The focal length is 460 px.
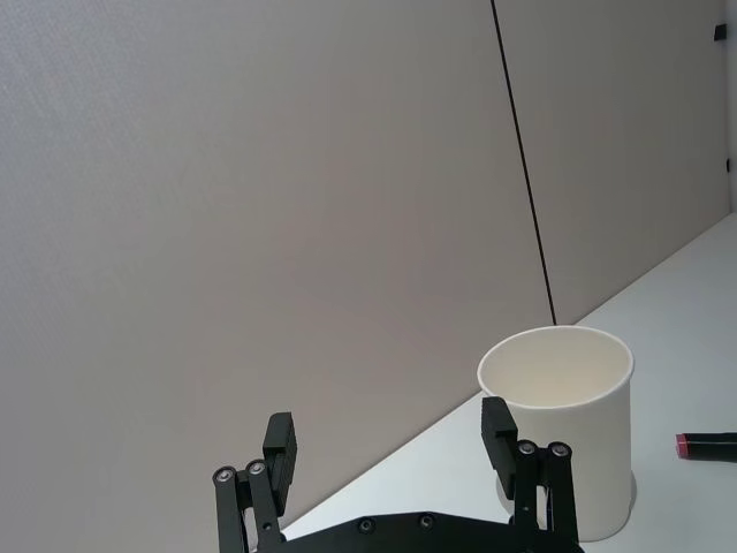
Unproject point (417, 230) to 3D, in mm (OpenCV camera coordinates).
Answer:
(40, -33, 387)

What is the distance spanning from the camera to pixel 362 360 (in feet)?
1.217

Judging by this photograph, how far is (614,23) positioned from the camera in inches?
19.48

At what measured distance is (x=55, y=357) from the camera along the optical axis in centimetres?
25.8

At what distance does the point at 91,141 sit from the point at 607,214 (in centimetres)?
51.5

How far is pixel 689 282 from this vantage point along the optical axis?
55.1cm

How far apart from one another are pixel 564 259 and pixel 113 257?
431 millimetres

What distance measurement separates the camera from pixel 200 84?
0.285m

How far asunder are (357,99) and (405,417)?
27.0 cm

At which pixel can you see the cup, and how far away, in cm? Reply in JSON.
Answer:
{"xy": [593, 462], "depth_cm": 24.8}

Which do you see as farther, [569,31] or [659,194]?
[659,194]

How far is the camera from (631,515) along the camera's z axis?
11.73 inches

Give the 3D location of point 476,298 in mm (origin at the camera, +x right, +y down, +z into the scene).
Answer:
(101, 28, 432)

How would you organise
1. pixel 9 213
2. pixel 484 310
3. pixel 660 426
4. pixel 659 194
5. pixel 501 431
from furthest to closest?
pixel 659 194 → pixel 484 310 → pixel 660 426 → pixel 9 213 → pixel 501 431

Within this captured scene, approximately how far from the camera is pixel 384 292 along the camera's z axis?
1.233ft

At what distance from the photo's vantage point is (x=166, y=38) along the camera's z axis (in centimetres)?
27.2

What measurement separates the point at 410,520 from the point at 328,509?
0.926 feet

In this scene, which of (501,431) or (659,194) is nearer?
(501,431)
